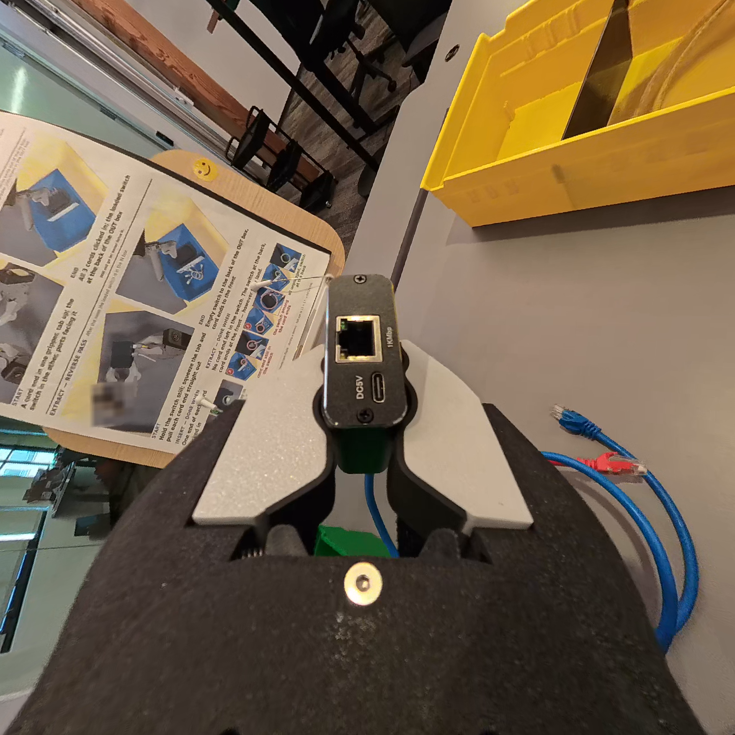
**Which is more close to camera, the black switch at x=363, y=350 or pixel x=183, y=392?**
the black switch at x=363, y=350

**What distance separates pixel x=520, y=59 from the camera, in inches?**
15.2 inches

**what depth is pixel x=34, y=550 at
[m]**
3.596 metres

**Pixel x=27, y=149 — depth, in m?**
0.306 metres

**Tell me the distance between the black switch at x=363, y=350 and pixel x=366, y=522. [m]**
0.375 metres

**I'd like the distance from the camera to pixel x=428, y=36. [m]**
0.887 metres

